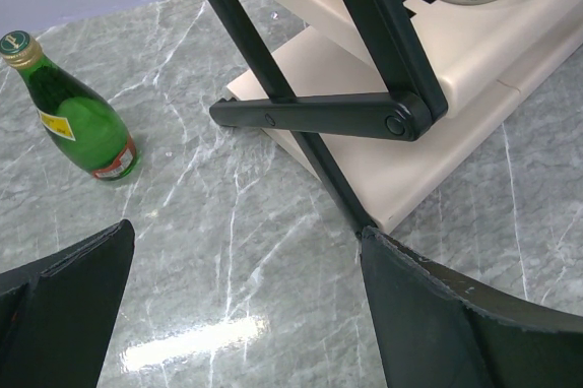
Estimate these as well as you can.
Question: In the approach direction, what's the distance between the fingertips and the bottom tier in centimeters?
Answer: Approx. 18.8 centimeters.

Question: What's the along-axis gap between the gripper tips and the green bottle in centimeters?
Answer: Approx. 20.0 centimeters.

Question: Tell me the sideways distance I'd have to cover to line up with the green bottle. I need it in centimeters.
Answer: Left 16.6 centimeters.

